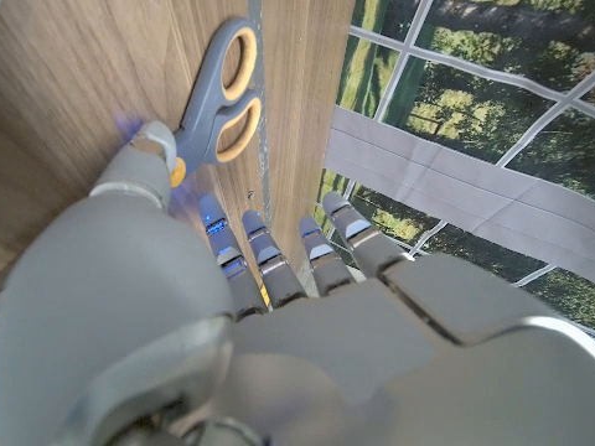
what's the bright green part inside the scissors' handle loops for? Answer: the inside of the loops is actually orange, not green, and it looks like a grip lining.
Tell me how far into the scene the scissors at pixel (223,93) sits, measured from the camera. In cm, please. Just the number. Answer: 16.9
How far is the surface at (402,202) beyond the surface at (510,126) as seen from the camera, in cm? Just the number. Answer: 18.8
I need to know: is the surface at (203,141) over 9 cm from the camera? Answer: Yes.
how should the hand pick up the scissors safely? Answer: grip them gently by the handles and keep the blades closed and pointed away from people.
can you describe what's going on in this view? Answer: a grey robot hand with its fingers spread is reaching over a wood-grain surface, with a pair of scissors by its thumb. off to the right there's a backdrop that looks like window panes with trees and grass behind them.
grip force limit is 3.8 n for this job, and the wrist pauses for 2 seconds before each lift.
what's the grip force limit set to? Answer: 3.8 n
